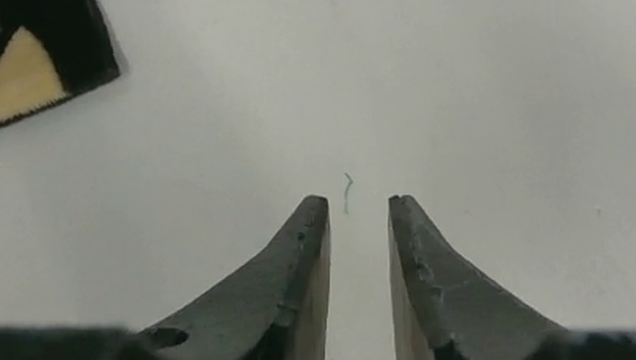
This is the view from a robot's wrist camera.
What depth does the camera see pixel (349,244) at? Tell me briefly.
Around 0.282 m.
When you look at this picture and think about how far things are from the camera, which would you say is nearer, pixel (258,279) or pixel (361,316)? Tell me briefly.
Pixel (258,279), I think.
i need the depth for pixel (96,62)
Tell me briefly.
0.294 m or so.
